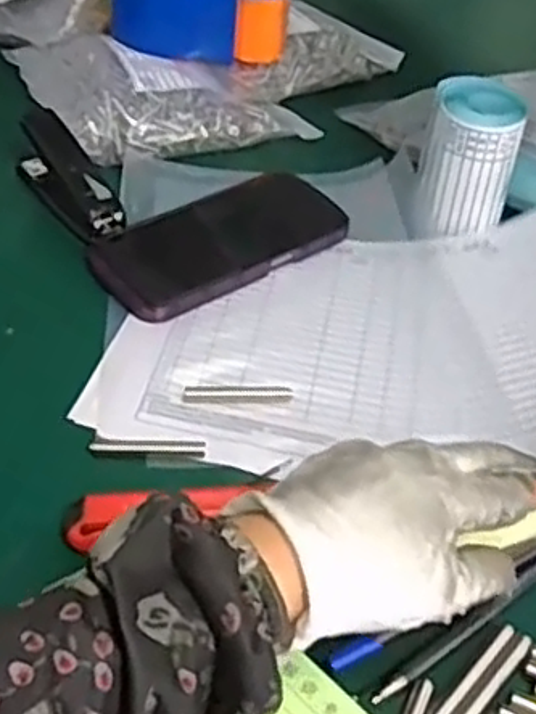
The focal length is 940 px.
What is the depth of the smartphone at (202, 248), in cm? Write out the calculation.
Edges: (107, 292), (328, 196)
Actual size across the view ≈ 15.8 cm
Size in pixels = √((328 - 107)² + (292 - 196)²) = 241 px
Distance = focal length × actual size / size in pixels = 940 × 15.8 / 241 = 61.6 cm
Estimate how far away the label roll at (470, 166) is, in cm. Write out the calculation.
Edges: (487, 77), (451, 237)
Actual size across the view ≈ 10.5 cm
Size in pixels = √((487 - 451)² + (237 - 77)²) = 164 px
Distance = focal length × actual size / size in pixels = 940 × 10.5 / 164 = 60.2 cm
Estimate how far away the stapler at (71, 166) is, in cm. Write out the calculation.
Edges: (23, 116), (113, 235)
Actual size across the view ≈ 10.0 cm
Size in pixels = √((113 - 23)² + (235 - 116)²) = 149 px
Distance = focal length × actual size / size in pixels = 940 × 10.0 / 149 = 63.1 cm
